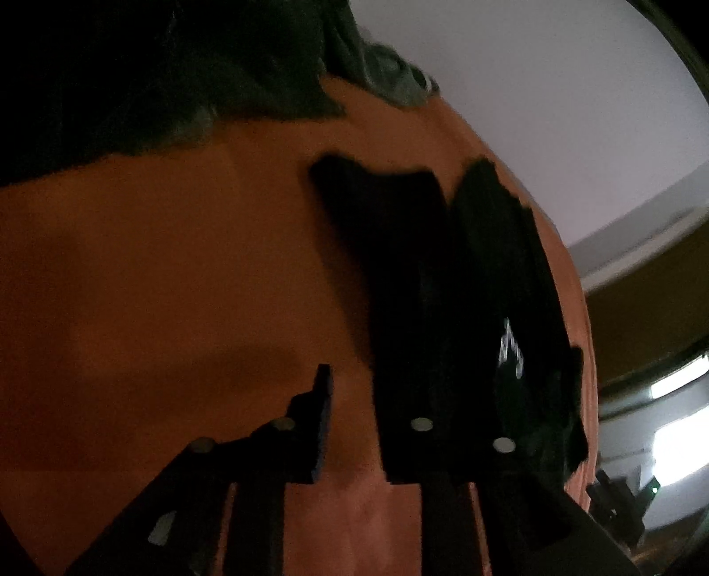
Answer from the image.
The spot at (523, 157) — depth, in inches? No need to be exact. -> 33 inches.
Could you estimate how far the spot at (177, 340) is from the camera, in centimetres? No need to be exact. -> 13 centimetres.
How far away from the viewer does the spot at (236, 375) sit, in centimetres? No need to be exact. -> 15 centimetres.
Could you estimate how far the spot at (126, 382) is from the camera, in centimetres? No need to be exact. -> 11 centimetres.
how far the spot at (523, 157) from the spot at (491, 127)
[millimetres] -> 176 millimetres.
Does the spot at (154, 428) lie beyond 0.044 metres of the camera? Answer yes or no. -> Yes.
